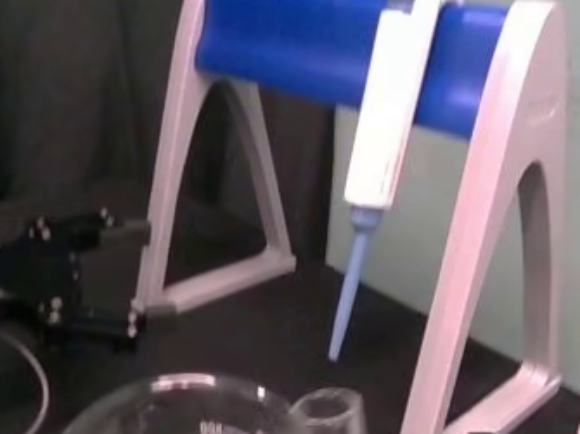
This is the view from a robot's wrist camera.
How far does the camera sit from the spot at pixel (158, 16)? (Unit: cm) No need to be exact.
Roughly 88cm.
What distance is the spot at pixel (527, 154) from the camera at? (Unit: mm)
Roughly 355mm.
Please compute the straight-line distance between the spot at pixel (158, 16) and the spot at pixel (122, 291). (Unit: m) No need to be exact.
Roughly 0.41m.
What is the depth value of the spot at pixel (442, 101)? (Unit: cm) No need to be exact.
Roughly 37cm.
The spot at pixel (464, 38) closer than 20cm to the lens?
No.
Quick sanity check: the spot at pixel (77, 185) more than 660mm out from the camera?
Yes.
